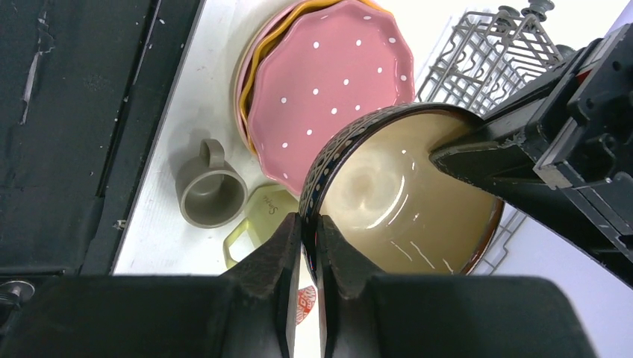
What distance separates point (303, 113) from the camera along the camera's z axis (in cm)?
32.1

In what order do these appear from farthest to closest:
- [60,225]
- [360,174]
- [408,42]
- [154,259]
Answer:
1. [408,42]
2. [154,259]
3. [60,225]
4. [360,174]

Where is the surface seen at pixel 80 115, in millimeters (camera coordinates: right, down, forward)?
(-199, -53, 273)

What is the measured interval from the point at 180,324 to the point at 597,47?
157 mm

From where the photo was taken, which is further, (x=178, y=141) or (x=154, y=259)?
(x=154, y=259)

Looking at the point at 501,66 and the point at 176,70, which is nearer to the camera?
the point at 176,70

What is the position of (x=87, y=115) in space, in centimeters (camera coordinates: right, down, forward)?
(-19.5, -5.4, 27.6)

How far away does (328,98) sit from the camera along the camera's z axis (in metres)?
0.328

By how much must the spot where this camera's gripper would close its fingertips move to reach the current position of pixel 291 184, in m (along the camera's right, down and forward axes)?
(-0.021, -0.012, 0.193)

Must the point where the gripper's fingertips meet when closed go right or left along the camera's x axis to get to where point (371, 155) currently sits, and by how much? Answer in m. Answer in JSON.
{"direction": "right", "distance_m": 0.036}

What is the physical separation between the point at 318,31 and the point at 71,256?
334 millimetres

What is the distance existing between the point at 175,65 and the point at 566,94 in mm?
291

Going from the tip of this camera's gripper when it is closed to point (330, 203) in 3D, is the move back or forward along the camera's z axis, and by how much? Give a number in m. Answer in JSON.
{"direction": "forward", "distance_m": 0.036}

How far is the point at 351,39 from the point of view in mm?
310

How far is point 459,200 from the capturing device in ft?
0.606

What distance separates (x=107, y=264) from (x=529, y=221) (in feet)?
2.508

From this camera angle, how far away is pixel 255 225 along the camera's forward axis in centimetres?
35.7

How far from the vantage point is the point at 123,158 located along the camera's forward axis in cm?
31.0

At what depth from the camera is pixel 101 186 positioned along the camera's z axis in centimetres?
31.1

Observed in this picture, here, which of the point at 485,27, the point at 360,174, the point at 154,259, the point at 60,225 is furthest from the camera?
the point at 485,27

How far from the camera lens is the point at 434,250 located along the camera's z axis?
0.623 feet

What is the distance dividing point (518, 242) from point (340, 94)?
0.590 metres

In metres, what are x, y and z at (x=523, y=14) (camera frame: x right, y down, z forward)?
(0.248, -0.194, 0.378)

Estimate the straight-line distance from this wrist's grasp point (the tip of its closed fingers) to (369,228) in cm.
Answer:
6.3

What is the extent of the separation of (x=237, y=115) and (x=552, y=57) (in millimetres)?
437

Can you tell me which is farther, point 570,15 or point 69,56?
point 570,15

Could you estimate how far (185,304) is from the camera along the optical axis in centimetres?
3.2
